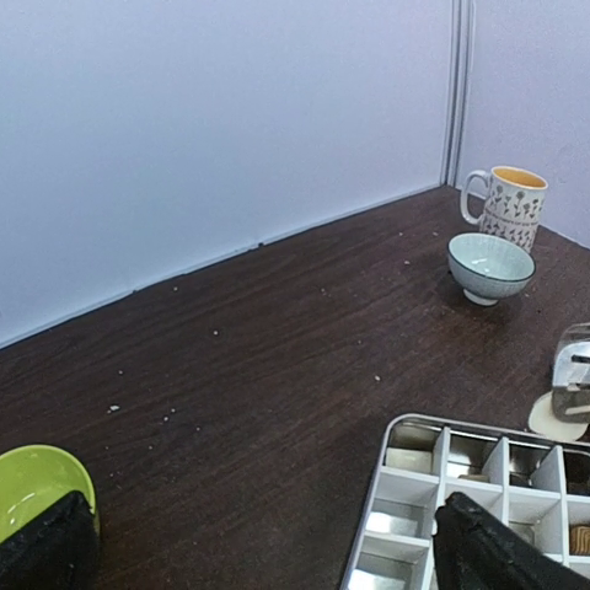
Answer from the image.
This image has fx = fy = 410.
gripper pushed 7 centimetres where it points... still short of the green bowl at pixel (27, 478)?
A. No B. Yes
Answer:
B.
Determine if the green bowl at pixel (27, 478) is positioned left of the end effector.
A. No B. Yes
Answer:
B.
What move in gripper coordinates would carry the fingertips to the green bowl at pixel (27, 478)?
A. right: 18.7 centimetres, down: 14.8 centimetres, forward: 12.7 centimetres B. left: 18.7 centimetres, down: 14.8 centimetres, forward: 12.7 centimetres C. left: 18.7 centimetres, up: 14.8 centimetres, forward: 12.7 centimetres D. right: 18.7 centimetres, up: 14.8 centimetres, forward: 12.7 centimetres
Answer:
B.
